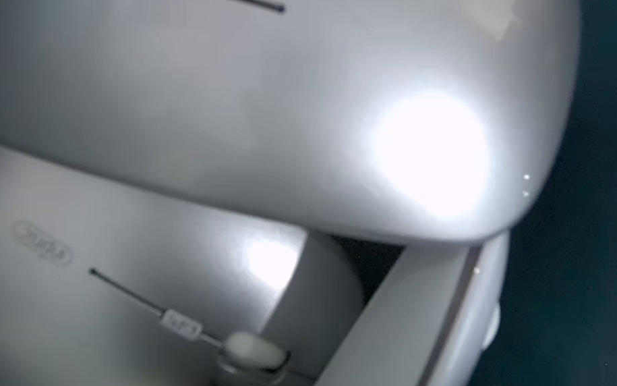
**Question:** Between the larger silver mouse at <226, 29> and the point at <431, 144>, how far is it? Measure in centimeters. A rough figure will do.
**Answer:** I get 3 centimeters.

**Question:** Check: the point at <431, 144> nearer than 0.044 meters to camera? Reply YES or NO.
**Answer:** NO

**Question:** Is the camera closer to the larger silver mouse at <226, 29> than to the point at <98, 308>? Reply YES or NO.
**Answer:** YES

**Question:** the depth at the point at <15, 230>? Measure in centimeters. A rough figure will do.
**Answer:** Close to 9 centimeters.

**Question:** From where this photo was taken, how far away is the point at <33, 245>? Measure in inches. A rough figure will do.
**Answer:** It's about 3 inches away.

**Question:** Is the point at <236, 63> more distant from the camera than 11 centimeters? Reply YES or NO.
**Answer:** NO

